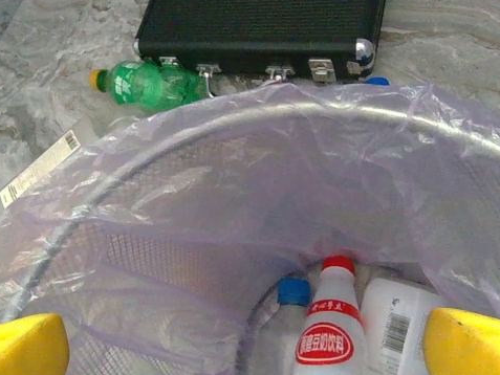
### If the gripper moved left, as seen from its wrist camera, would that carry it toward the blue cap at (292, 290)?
no

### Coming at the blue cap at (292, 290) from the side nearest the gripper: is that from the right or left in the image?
left

